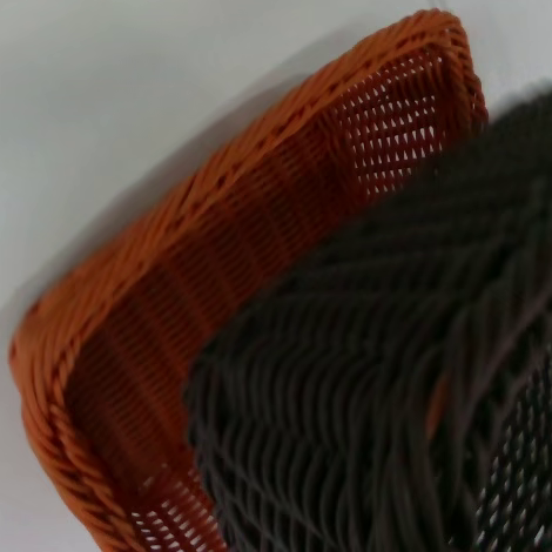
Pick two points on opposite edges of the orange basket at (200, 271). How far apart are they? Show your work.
Physical size ≈ 24.0 cm
Opposite edges: (76, 514), (361, 41)
Apparent size = sqrt((361 - 76)^2 + (514 - 41)^2) = 552 px
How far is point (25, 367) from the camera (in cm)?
24.2
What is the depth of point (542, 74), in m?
0.607
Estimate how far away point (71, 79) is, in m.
0.322
